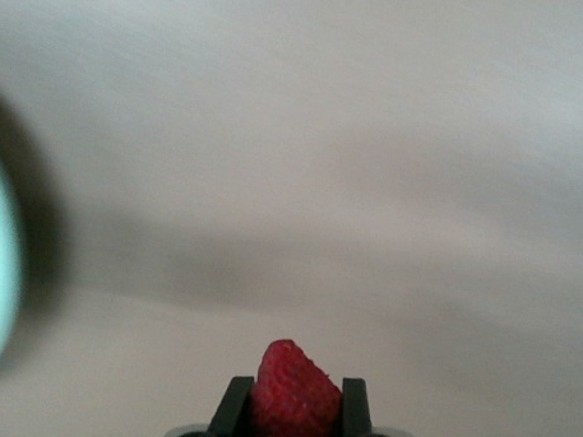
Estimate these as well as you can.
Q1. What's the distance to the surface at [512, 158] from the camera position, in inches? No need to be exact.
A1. Approx. 9 in

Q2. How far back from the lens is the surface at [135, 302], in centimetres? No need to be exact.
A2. Approx. 26 cm

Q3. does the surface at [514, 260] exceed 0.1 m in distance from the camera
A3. Yes

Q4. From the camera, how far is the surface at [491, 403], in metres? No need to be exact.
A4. Approx. 0.25 m

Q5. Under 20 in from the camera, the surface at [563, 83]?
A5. Yes

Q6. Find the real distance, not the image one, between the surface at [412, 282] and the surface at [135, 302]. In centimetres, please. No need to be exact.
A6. Approx. 14 cm

